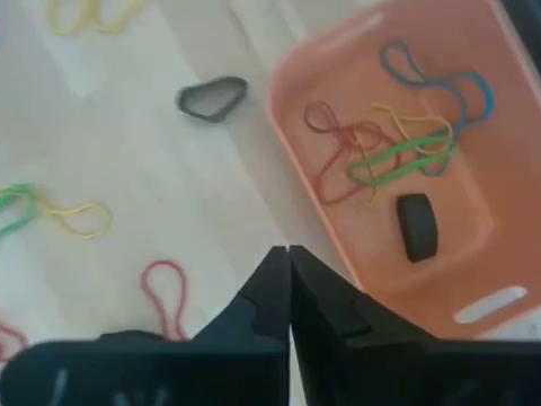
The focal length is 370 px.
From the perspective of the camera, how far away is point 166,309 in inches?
11.42

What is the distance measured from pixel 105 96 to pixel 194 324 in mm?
195

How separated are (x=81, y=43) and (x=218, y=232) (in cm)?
18.5

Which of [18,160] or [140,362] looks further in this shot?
[18,160]

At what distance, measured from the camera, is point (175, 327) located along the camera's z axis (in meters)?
0.291

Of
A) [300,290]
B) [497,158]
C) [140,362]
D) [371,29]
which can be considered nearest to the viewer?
[140,362]

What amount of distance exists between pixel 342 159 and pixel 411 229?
74 millimetres

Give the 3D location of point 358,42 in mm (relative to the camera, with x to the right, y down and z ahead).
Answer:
(60, -110, 254)

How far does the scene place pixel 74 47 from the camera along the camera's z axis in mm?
277

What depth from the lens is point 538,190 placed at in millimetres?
256

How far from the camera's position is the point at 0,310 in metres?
0.280

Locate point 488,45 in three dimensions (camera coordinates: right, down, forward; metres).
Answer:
(0.134, -0.097, 0.235)

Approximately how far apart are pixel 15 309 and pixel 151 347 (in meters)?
0.324

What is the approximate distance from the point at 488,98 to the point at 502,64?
25 millimetres

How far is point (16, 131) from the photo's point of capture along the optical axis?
27.5 centimetres

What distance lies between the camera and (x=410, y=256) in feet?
0.963

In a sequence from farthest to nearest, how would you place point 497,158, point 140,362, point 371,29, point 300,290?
point 497,158, point 371,29, point 300,290, point 140,362

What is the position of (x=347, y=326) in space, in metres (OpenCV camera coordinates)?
(0.013, 0.020, 0.061)

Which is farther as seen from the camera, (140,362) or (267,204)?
(267,204)

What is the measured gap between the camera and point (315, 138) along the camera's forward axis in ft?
0.954

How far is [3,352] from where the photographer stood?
281 mm

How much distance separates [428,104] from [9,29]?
33.5cm

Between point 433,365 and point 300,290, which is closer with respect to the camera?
point 433,365
